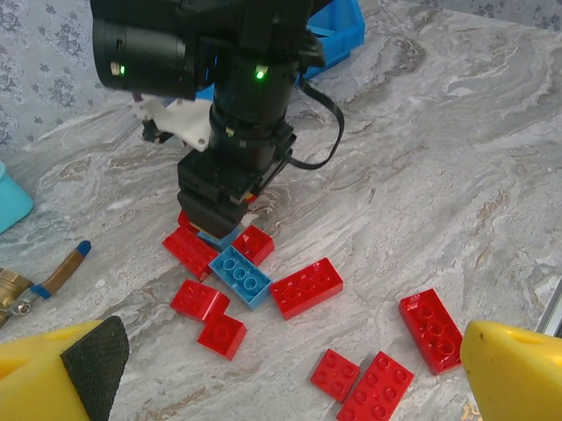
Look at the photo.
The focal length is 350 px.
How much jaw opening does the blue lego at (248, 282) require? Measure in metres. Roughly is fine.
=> 0.03 metres
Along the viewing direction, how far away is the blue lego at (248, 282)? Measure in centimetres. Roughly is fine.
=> 34 centimetres
